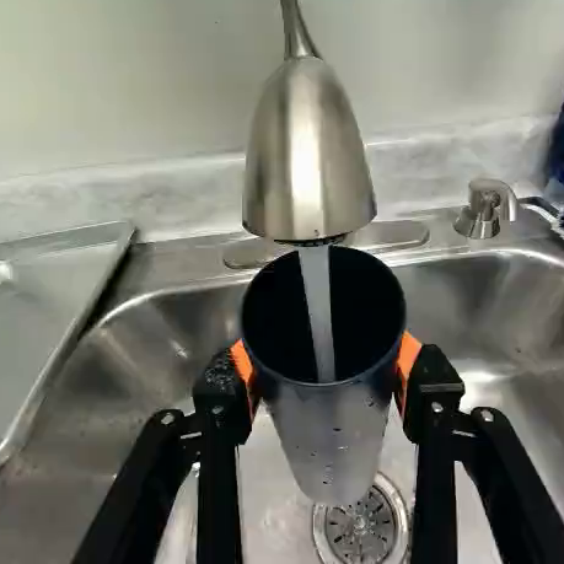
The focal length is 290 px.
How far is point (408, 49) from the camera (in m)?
0.335
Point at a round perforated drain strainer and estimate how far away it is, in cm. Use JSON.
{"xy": [364, 532], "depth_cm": 33.9}
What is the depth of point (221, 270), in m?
0.361
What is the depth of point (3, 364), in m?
0.278
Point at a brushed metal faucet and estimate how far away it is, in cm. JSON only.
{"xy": [492, 198], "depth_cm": 32.8}
